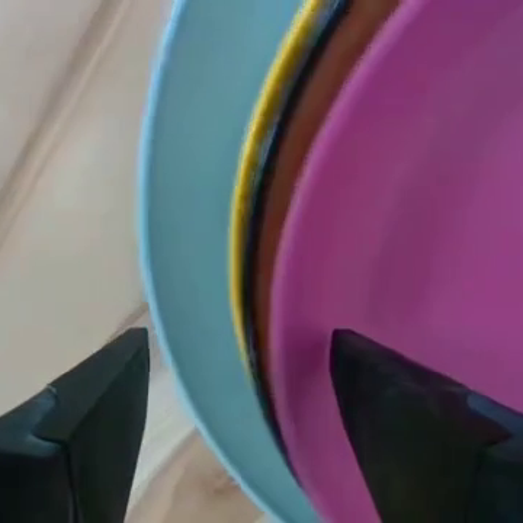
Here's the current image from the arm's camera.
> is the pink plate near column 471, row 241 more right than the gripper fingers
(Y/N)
Y
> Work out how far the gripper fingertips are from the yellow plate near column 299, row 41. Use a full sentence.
The distance separating the yellow plate near column 299, row 41 from the fingertips is 6.6 centimeters.
